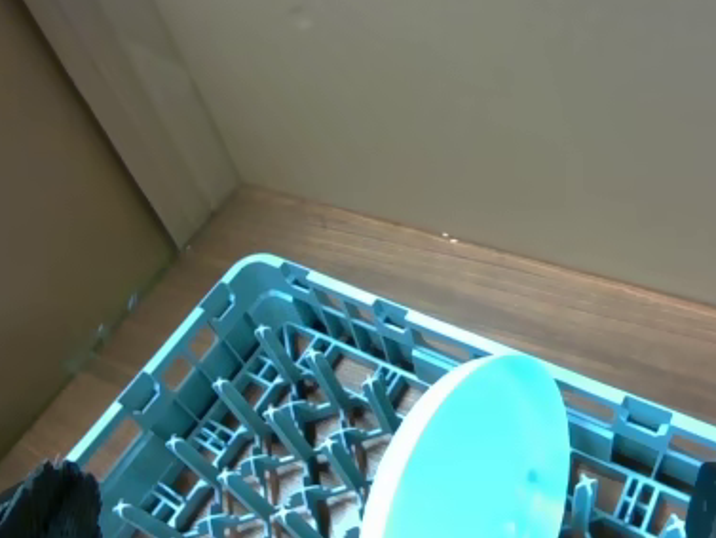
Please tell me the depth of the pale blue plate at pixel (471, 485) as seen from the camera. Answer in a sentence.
The pale blue plate at pixel (471, 485) sits 0.345 meters from the camera.
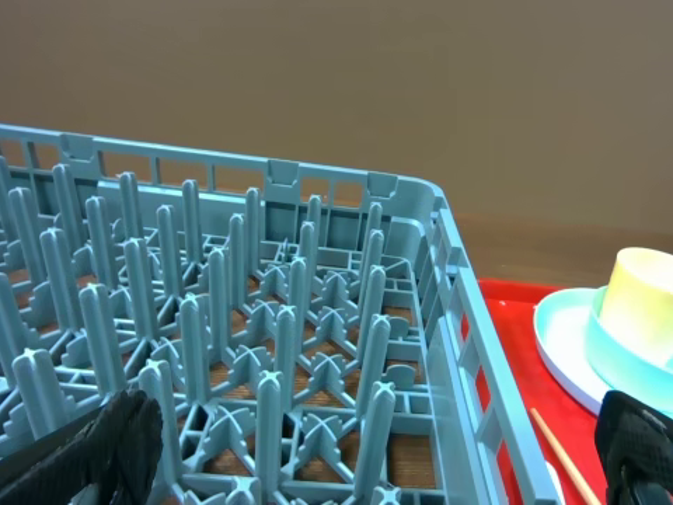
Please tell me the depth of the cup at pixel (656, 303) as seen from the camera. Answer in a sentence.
The cup at pixel (656, 303) sits 0.315 meters from the camera.
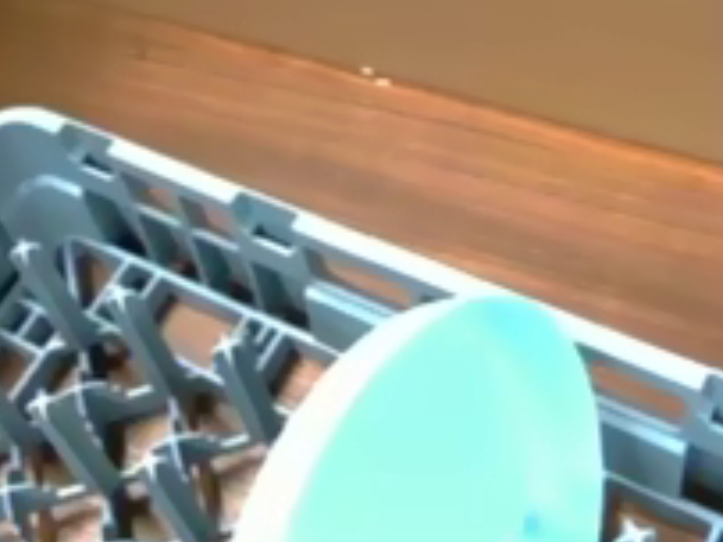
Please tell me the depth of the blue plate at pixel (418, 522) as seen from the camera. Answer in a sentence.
The blue plate at pixel (418, 522) sits 0.358 meters from the camera.
